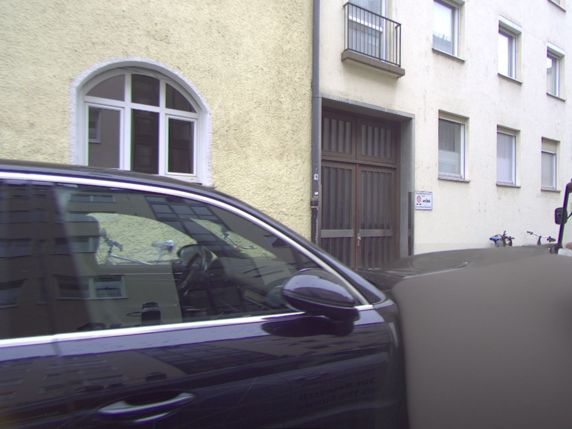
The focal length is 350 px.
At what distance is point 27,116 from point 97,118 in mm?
5967

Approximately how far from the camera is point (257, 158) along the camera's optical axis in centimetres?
579

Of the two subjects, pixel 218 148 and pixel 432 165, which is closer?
pixel 218 148

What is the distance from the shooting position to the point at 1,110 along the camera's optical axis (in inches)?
163

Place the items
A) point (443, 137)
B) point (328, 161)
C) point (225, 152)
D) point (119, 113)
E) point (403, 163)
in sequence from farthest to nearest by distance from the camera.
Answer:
point (443, 137), point (403, 163), point (328, 161), point (225, 152), point (119, 113)

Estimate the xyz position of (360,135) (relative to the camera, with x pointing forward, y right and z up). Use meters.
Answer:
(7.42, 1.57, 1.60)

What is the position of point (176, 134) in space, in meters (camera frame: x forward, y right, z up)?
(10.98, -3.37, 2.37)

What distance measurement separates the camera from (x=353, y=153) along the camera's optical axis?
732 centimetres

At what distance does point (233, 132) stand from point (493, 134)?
24.6 ft

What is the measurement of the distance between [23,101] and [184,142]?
614cm

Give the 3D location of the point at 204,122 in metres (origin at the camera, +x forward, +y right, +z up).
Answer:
(5.43, -1.25, 1.36)

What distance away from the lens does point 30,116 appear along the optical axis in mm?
4282

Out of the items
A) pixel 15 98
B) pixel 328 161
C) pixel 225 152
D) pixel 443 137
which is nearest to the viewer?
pixel 15 98

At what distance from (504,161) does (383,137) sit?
454cm

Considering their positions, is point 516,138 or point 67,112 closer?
point 67,112

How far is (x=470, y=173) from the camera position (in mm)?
8737

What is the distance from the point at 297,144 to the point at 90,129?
22.1ft

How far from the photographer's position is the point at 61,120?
4.47m

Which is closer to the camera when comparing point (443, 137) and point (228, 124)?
point (228, 124)

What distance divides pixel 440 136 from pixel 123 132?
7.34 meters

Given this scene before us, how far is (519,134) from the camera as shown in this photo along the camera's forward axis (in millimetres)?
9971

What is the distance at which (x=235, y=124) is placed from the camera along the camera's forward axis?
5.58 meters

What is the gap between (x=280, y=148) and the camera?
600cm
